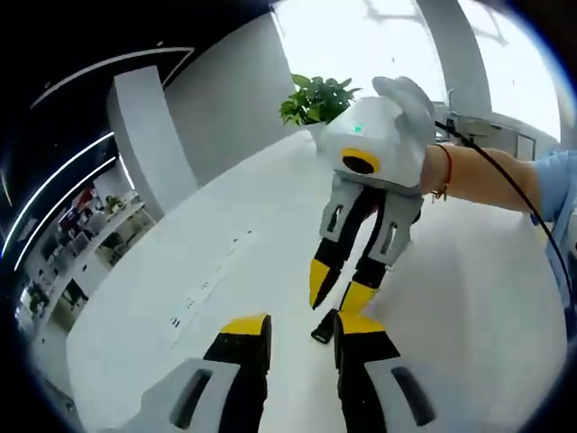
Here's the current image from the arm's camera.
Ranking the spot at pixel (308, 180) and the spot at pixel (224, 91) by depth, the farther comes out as the spot at pixel (224, 91).
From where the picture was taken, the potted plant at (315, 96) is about six hundred fifteen millimetres away.
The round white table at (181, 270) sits three hundred thirty-seven millimetres from the camera.
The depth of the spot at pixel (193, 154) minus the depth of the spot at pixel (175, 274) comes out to two thousand three hundred forty-three millimetres.
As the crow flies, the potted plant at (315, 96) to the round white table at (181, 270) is seven hundred twenty-six millimetres.
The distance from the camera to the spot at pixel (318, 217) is three hundred fifty-six millimetres.
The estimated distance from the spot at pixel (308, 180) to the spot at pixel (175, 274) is four hundred ten millimetres.
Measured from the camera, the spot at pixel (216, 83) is one thousand eight hundred thirty-four millimetres away.
